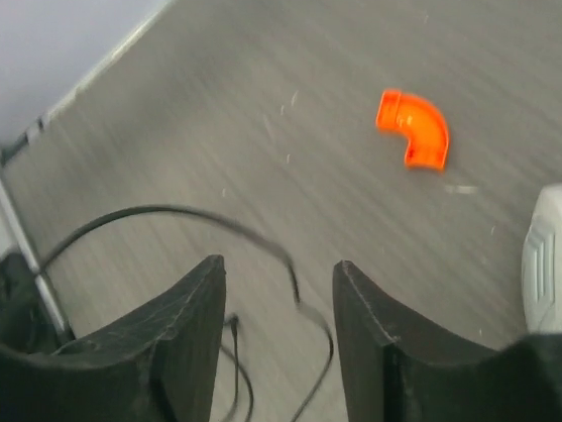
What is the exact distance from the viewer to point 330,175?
0.403m

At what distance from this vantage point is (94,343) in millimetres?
77

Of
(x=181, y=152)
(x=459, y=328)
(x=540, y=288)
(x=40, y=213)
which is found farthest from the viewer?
(x=40, y=213)

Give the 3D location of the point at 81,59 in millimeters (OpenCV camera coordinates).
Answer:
(-288, -219, 631)

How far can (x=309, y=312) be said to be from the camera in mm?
371

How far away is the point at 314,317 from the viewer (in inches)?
14.50

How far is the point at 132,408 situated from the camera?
0.202 feet

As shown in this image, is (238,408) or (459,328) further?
(238,408)

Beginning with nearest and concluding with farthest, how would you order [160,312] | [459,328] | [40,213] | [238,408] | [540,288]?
1. [160,312]
2. [540,288]
3. [459,328]
4. [238,408]
5. [40,213]

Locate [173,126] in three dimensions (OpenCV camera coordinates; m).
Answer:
(-0.121, -0.095, 0.493)

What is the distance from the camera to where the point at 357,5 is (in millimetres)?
450

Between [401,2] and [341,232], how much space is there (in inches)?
9.46

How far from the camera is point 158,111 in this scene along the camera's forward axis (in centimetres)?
50.8

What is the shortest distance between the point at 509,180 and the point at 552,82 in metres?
0.092

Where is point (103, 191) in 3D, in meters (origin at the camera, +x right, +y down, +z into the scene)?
(-0.204, -0.023, 0.503)

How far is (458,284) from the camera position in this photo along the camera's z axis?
334 mm

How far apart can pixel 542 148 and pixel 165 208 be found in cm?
35.3

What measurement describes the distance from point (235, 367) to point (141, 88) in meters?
0.348

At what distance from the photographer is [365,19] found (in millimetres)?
441

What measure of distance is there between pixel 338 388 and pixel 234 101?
304mm

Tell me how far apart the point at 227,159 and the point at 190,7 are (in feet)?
0.742

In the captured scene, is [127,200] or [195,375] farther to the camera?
[127,200]

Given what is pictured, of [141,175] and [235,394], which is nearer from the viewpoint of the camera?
[235,394]
